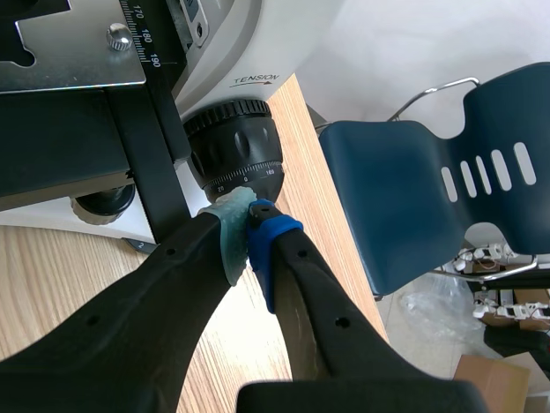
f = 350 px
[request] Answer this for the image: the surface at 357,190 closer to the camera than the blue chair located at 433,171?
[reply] Yes.
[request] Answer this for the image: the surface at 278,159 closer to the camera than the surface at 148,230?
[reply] Yes.
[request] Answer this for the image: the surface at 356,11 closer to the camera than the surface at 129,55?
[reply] No.
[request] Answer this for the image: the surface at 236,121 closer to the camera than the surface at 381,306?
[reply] Yes.
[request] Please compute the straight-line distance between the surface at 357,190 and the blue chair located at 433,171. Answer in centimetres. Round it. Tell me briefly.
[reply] Approximately 32 centimeters.
